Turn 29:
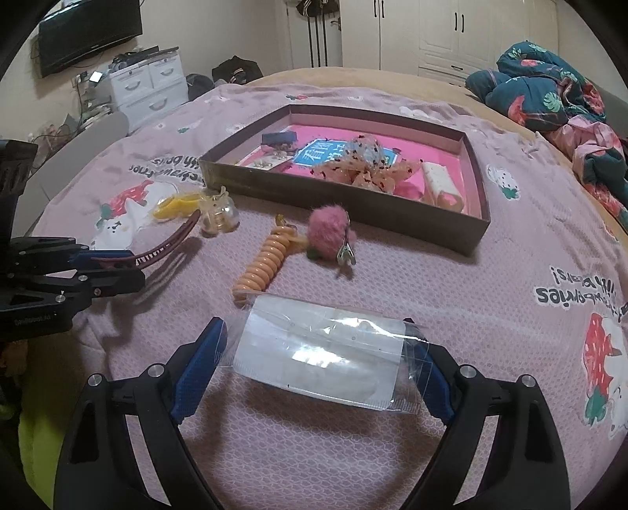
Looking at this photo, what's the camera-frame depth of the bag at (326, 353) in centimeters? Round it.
9
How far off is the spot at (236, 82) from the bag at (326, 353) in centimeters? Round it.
233
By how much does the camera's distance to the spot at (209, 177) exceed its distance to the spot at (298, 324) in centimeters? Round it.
15
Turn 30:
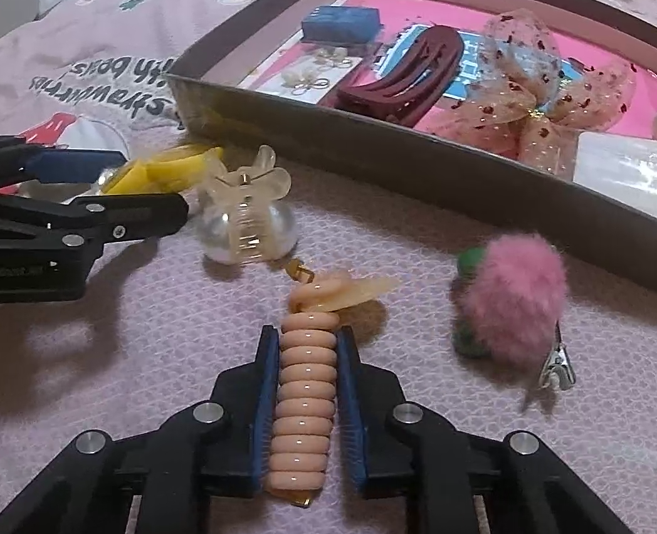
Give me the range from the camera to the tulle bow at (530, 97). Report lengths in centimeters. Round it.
14
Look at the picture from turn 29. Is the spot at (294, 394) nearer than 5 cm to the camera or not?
nope
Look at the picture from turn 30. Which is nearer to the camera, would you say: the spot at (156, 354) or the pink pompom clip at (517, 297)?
pink pompom clip at (517, 297)
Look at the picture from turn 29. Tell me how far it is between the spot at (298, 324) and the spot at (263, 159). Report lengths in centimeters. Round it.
23
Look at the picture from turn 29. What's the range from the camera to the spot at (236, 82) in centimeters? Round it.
165
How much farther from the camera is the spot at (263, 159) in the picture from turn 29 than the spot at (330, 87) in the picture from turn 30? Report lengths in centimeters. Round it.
9
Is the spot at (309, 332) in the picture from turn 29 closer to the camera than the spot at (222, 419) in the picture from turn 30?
nope
